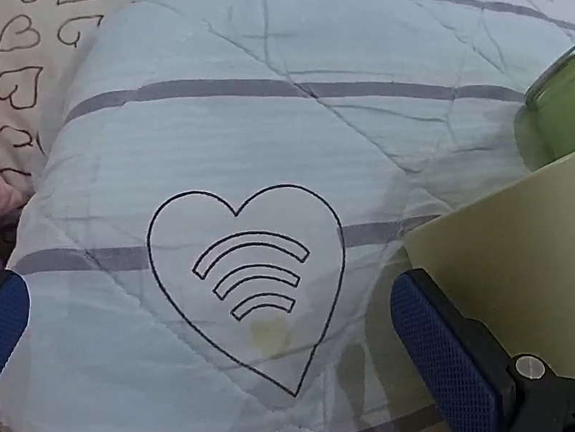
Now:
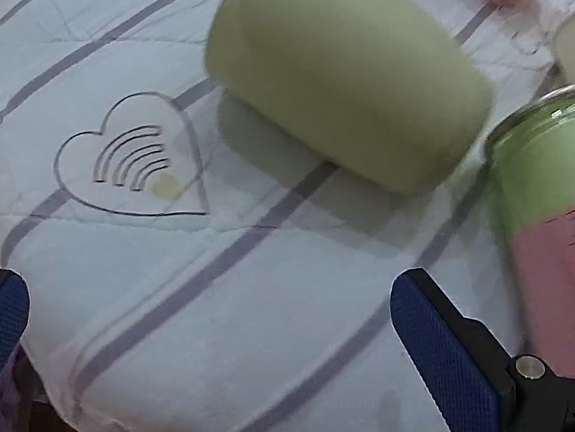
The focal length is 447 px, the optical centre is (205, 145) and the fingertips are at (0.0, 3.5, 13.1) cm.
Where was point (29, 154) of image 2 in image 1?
[130, 173]
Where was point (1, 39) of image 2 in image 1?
[176, 0]
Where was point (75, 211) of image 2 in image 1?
[144, 288]
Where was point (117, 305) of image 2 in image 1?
out of view
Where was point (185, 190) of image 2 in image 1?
[290, 354]
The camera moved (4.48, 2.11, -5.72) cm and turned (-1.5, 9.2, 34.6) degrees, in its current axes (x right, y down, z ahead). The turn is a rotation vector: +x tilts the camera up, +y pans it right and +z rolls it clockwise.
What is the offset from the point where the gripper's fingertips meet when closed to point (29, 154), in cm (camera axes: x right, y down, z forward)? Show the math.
Same point in image 1: (130, 173)
Lens distortion: small
With the camera's turn undone = (130, 173) rotated by (1.5, -9.2, -34.6) degrees = (85, 223)
Parallax in y = 223 - 154 = 69 px
Pixels from centre = 223 - 145 = 78 px
Depth = (focal length * move down - pixels from centre * move ahead) / parallax = (447 * 2.11 - 78 * (-5.72)) / 69 = (943.17 - (-446.16)) / 69 = 1389.33 / 69 = 20.1 cm
Right of the camera ≈ -8.4 cm
Down from the camera ≈ 0.4 cm
From the fingertips = (right, down, depth) - fingertips = (-8.4, 0.4, 20.1) - (0.0, 3.5, 13.1) = (-8.4, -3.1, 7.0) cm
Would closing now pinch that exact spot? no
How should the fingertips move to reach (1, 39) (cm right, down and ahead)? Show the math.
Same point in image 1: (176, 0)
Lens distortion: too large to triangulate
Depth by eye ≈ 23.9 cm
Right of the camera ≈ -12.1 cm
Down from the camera ≈ -6.3 cm
From the fingertips = (right, down, depth) - fingertips = (-12.1, -6.3, 23.9) - (0.0, 3.5, 13.1) = (-12.1, -9.8, 10.8) cm
Would closing now pinch that exact spot? no
